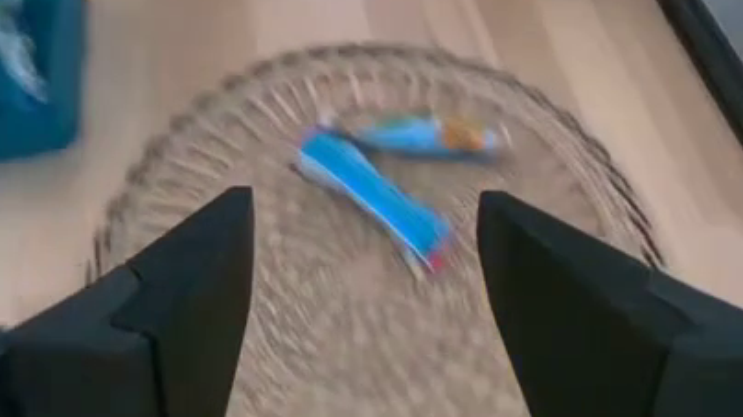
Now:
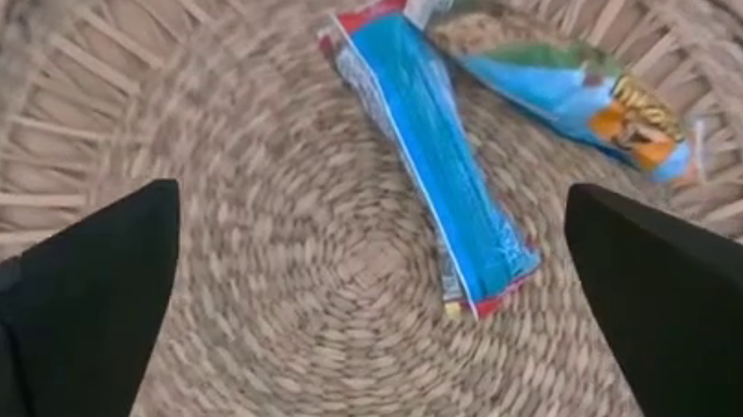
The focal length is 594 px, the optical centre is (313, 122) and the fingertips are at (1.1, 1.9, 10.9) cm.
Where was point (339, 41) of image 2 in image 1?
[296, 159]
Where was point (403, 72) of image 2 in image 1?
[337, 159]
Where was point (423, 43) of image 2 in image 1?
[340, 140]
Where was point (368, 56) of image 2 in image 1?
[315, 156]
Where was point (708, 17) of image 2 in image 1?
[483, 78]
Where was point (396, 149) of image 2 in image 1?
[346, 195]
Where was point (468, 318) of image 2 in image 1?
[432, 278]
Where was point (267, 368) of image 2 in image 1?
[325, 358]
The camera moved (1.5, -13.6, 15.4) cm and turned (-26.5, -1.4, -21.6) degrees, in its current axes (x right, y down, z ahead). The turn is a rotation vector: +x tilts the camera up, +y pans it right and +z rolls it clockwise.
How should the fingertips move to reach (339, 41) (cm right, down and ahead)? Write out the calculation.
In image 1: (296, 159)
Lens distortion: small
Without the rotation = (296, 159) rotated by (26.5, 1.4, 21.6) degrees = (351, -129)
Shift in y = -129 - 41 = -170 px
Pixels from centre = -129 - 122 = -251 px
Depth = (focal length × move down - pixels from centre × move ahead) / shift = (594 × (-13.6) - (-251) × 15.4) / (-170) = (-8078.4 - (-3865.4)) / (-170) = -4213 / (-170) = 24.8 cm
Right of the camera = (x - centre x) × depth / focal length = (339 - 313) × 24.8 / 594 = 1.1 cm
Down from the camera = (y - centre y) × depth / focal length = (41 - 122) × 24.8 / 594 = -3.4 cm
From the fingertips = (right, down, depth) - fingertips = (1.1, -3.4, 24.8) - (1.1, 1.9, 10.9) = (0.0, -5.3, 13.9) cm
Between the fingers? no
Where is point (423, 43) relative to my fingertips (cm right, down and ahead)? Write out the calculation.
In image 1: (340, 140)
Lens distortion: small
Without the rotation = (340, 140) rotated by (26.5, 1.4, 21.6) degrees = (404, -132)
Shift in y = -132 - 43 = -175 px
Pixels from centre = -132 - 122 = -254 px
Depth = (focal length × move down - pixels from centre × move ahead) / shift = (594 × (-13.6) - (-254) × 15.4) / (-175) = (-8078.4 - (-3911.6)) / (-175) = -4166.8 / (-175) = 23.8 cm
Right of the camera = (x - centre x) × depth / focal length = (423 - 313) × 23.8 / 594 = 4.4 cm
Down from the camera = (y - centre y) × depth / focal length = (43 - 122) × 23.8 / 594 = -3.2 cm
From the fingertips = (right, down, depth) - fingertips = (4.4, -3.2, 23.8) - (1.1, 1.9, 10.9) = (3.3, -5.1, 12.9) cm
Between the fingers? no
